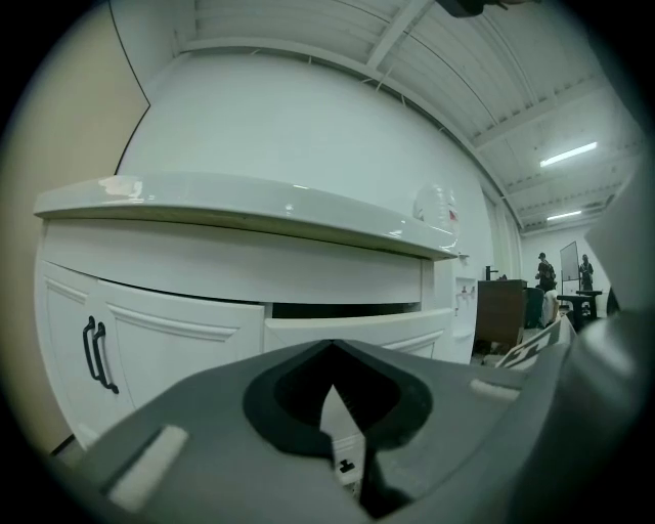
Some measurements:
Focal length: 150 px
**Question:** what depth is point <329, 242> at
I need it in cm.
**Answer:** around 23.0 centimetres

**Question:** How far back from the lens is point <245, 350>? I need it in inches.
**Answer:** around 6.6 inches

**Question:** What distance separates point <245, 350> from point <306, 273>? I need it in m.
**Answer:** around 0.131 metres

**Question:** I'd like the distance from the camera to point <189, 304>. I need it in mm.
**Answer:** around 151 millimetres

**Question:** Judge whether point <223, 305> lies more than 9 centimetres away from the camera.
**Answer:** yes

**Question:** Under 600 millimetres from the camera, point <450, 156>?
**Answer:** no

